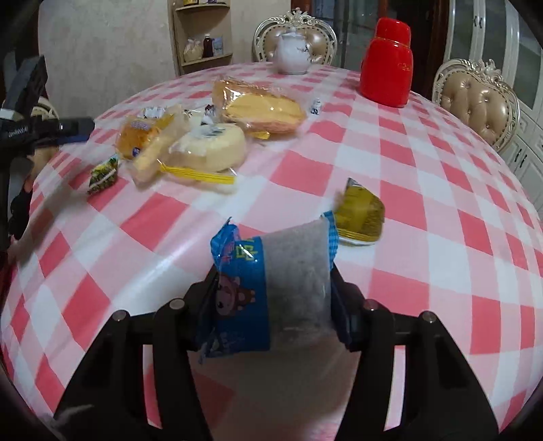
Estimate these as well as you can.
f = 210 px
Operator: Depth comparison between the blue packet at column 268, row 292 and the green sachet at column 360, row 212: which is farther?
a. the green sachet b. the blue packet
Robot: a. the green sachet
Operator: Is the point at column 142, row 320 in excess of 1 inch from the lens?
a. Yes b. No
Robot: a. Yes
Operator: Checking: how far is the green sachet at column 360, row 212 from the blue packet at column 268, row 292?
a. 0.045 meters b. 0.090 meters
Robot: b. 0.090 meters
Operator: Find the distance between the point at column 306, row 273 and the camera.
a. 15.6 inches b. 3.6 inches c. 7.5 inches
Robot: b. 3.6 inches
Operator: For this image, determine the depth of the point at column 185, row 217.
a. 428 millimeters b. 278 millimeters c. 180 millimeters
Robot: c. 180 millimeters
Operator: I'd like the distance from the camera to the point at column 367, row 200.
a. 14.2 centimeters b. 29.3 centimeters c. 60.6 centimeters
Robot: a. 14.2 centimeters
